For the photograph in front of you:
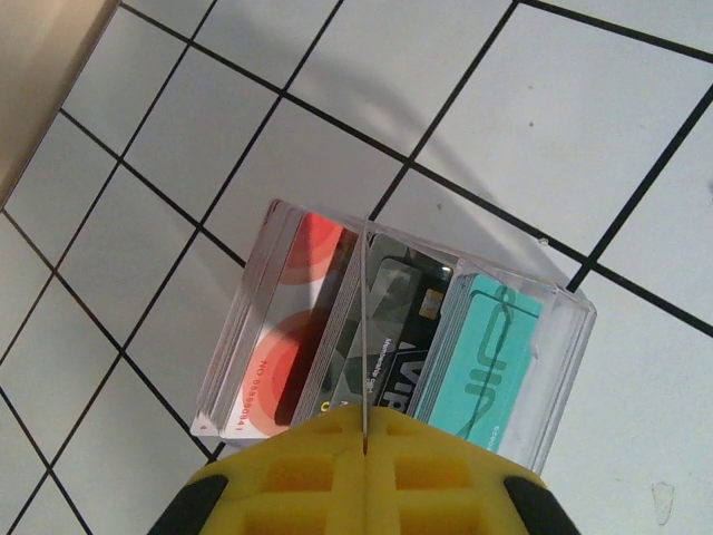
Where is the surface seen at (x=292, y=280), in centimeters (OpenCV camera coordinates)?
(-2.2, 0.4, 15.9)

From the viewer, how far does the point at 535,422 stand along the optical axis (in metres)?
0.188

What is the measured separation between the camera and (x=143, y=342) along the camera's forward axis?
0.937ft

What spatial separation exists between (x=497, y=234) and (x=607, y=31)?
0.352ft

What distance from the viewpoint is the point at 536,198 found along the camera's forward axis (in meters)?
0.204

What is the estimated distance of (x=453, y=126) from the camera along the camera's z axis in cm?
22.6

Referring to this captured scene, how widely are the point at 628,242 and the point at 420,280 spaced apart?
3.72 inches

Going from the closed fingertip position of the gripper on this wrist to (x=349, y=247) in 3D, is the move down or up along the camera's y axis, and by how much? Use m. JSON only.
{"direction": "up", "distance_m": 0.043}

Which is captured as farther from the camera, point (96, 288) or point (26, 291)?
point (26, 291)

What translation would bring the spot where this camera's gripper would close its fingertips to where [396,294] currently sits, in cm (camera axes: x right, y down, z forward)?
(1.4, -2.5, 7.3)

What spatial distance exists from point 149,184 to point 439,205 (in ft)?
0.678

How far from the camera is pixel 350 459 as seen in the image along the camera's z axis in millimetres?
69

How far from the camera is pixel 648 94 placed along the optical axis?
0.632 feet

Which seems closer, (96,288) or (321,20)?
(321,20)

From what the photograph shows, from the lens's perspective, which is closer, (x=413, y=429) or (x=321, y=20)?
(x=413, y=429)

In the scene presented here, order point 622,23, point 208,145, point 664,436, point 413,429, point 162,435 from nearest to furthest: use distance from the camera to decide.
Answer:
1. point 413,429
2. point 664,436
3. point 622,23
4. point 162,435
5. point 208,145

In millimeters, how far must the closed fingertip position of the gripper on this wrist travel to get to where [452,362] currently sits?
70

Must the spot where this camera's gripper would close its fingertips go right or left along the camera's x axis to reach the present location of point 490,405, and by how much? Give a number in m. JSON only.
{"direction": "right", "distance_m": 0.051}

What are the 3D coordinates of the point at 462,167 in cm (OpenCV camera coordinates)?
(5.4, -5.1, 22.0)

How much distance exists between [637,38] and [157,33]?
316 mm

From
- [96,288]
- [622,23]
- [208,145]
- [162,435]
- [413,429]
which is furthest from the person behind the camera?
[96,288]

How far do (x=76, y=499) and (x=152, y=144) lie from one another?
0.804ft

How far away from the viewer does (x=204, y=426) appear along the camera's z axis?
16.0 centimetres

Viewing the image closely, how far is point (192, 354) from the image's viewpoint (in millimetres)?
268

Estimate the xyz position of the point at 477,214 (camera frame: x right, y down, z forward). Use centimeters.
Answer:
(6.0, -2.7, 21.4)

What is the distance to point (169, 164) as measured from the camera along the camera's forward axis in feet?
0.993

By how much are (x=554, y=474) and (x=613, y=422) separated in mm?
32
